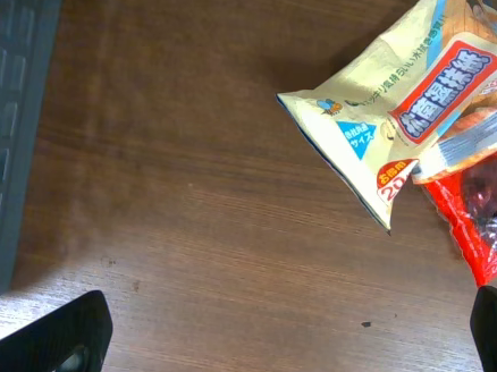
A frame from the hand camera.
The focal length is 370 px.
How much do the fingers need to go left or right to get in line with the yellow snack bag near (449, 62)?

120 mm to the right.

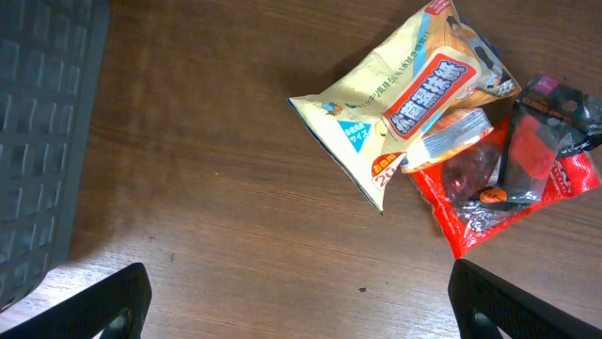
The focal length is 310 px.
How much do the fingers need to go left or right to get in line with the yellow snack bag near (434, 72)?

122 mm to the right.

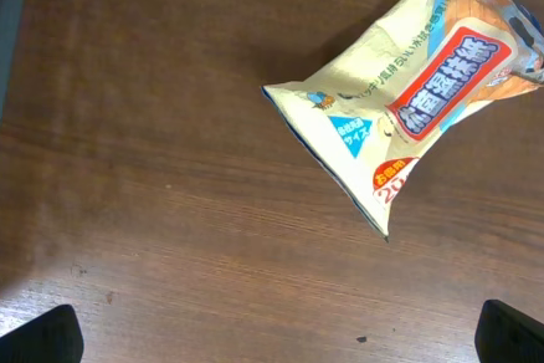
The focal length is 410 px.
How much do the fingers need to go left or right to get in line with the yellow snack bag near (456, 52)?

122 mm to the right.

